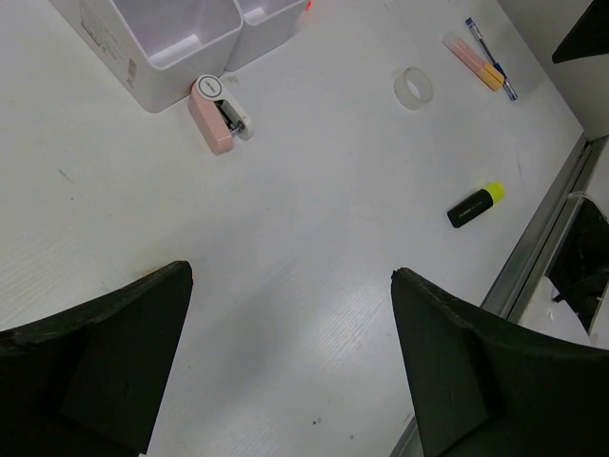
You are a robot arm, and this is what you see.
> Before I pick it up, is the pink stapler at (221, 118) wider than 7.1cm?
No.
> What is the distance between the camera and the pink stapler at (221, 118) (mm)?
Somewhere near 337mm.
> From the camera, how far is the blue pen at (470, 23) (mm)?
The blue pen at (470, 23) sits about 592mm away.
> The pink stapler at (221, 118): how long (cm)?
I'd guess 6.0cm.
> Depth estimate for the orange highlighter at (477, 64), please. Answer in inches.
Around 22.1in.
